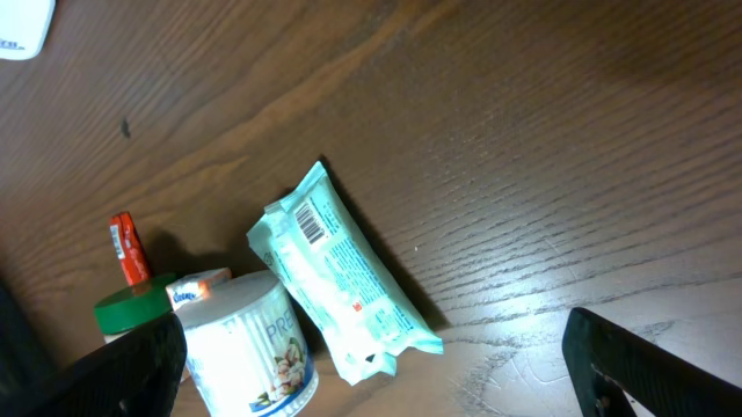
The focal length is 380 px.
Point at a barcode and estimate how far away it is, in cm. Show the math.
Position in the image: (313, 231)
Endpoints: (300, 208), (317, 239)
Size in pixels = √((317 - 300)² + (239 - 208)²) = 35 px
Actual size ≈ 2.2 cm
Distance from the camera = focal length · actual size / size in pixels = 380 · 2.2 / 35 = 23.9 cm
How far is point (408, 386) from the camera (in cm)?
25.6
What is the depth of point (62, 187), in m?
0.392
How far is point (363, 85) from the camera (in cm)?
21.1
